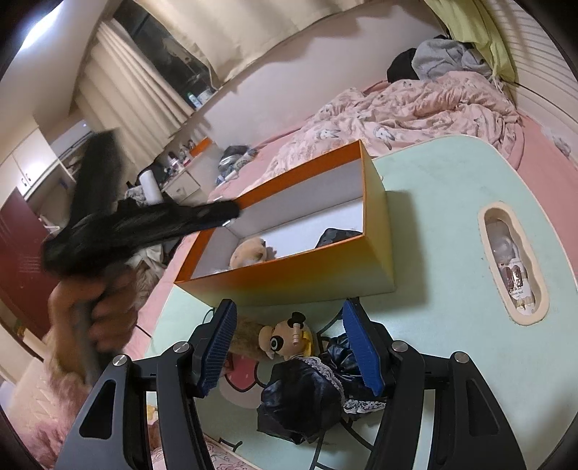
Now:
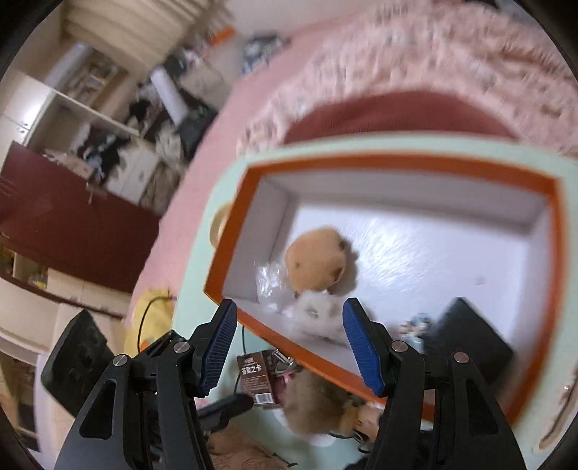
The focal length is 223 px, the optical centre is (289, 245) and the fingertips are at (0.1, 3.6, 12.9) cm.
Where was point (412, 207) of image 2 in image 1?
[308, 214]
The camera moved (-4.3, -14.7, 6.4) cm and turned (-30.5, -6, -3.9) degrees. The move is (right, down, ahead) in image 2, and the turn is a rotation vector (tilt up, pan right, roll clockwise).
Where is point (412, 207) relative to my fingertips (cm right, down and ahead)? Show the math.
Match in image 1: (308, 214)
Lens distortion: large, but it mostly cancels out here
Without the rotation = (308, 214) rotated by (30.5, 6, 3.9) degrees = (348, 69)
Shift in y = 69 - 207 = -138 px
Pixels from centre = 69 - 245 = -176 px
Depth = (focal length · move down - pixels from centre · move ahead) / shift = (223 · (-14.7) - (-176) · 6.4) / (-138) = (-3278.1 - (-1126.4)) / (-138) = -2151.7 / (-138) = 15.6 cm
Right of the camera ≈ 9.8 cm
Down from the camera ≈ -3.0 cm
Offset = (right, down, depth) - fingertips = (9.8, -3.0, 15.6) - (0.1, 3.6, 12.9) = (9.7, -6.6, 2.7) cm
If I closed now, would that point be between the fingertips? no
